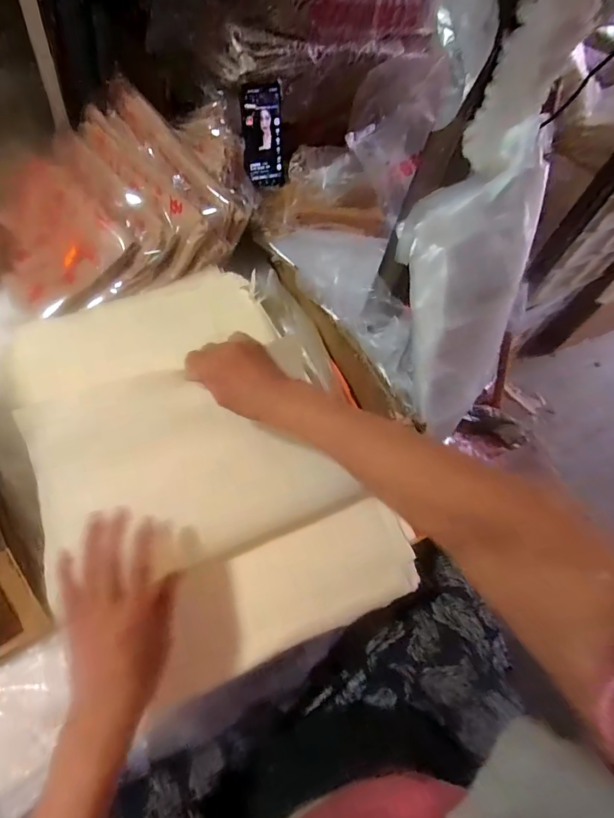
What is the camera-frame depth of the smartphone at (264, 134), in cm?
75.3
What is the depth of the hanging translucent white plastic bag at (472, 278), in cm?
42.1
